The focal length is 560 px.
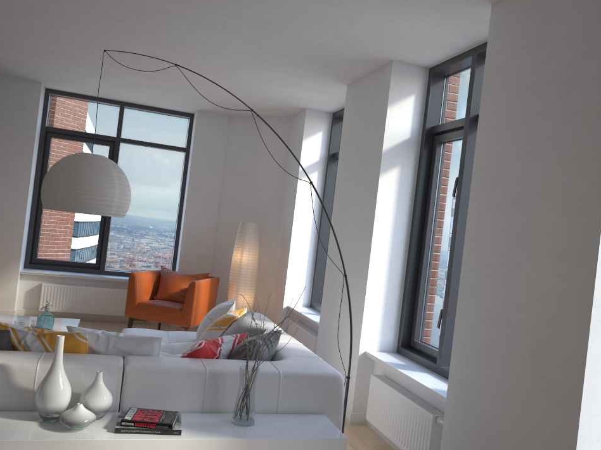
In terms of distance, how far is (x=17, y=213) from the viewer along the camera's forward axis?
23.3 feet

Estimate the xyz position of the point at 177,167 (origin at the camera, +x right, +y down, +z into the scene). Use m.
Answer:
(-1.77, -0.83, 8.14)

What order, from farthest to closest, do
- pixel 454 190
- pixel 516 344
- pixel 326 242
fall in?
pixel 326 242 > pixel 454 190 > pixel 516 344

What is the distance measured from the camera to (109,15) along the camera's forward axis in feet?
14.3

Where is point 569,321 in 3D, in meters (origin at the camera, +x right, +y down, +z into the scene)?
(1.21, 0.43, 2.50)

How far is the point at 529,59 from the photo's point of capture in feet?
9.76

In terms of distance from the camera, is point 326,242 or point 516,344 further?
point 326,242

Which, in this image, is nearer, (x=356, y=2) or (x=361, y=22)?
(x=356, y=2)

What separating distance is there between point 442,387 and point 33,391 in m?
2.44

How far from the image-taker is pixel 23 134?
23.3 ft

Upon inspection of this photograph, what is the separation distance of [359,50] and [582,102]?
2223 millimetres

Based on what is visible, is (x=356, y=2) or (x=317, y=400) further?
(x=356, y=2)

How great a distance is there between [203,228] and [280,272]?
1.44 meters

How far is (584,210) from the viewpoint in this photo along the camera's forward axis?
249 cm

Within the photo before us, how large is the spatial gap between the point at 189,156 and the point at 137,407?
5552mm

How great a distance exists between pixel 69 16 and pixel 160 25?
0.74 metres

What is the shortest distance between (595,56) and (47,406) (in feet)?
9.72

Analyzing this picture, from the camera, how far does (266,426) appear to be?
2.89 metres

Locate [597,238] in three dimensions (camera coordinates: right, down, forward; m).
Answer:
(1.28, 0.06, 2.41)

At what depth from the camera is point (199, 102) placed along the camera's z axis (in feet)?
23.7

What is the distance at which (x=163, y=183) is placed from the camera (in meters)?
8.09

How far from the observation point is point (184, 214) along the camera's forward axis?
7788mm

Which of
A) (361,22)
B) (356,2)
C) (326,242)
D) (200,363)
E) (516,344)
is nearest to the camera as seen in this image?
(516,344)
